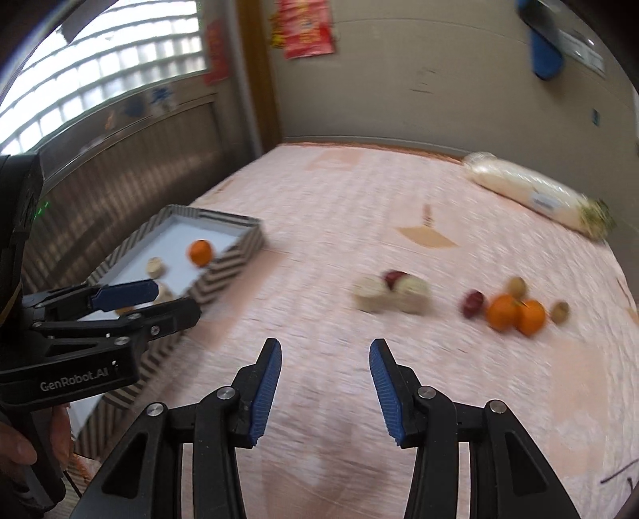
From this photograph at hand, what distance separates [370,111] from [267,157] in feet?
1.105

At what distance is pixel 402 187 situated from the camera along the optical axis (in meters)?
0.370

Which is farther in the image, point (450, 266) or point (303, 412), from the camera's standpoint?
point (450, 266)

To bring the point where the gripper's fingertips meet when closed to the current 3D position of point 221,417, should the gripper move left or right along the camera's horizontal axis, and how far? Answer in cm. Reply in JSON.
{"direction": "left", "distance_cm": 3.1}

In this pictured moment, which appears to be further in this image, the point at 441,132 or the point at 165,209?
the point at 441,132

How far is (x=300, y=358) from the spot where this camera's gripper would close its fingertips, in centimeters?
6.5

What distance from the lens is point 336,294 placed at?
229 mm

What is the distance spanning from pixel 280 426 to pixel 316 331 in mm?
84

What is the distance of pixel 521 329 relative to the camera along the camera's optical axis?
0.166m

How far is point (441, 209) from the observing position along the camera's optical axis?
12.52 inches

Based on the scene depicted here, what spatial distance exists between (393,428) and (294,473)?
0.103m

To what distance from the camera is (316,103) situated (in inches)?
24.51

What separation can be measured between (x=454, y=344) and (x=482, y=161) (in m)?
0.354

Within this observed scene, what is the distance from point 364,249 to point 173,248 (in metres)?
0.271

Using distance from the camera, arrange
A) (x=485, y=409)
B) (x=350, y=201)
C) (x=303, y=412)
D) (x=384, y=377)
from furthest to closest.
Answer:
(x=350, y=201) > (x=303, y=412) > (x=384, y=377) > (x=485, y=409)

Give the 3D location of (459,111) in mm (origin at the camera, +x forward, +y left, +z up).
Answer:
(468, -376, 468)

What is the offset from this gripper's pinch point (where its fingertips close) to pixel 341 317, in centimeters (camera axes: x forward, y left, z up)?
(8.2, -1.6, 0.7)

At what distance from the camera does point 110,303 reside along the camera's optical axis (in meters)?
0.130

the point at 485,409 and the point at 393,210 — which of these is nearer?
the point at 485,409

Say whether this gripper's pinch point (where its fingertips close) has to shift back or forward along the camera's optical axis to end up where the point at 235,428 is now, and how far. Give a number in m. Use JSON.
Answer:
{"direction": "back", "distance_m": 0.068}

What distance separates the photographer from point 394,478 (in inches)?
4.58

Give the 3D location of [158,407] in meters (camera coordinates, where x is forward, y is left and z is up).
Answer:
(0.061, 0.054, -0.041)

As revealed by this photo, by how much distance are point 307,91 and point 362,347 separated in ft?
2.544

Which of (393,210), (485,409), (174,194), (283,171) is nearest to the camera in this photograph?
(485,409)

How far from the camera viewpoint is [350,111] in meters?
0.608

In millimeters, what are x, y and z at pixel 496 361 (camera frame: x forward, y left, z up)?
(160, -146, -65)

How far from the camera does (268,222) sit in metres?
0.329
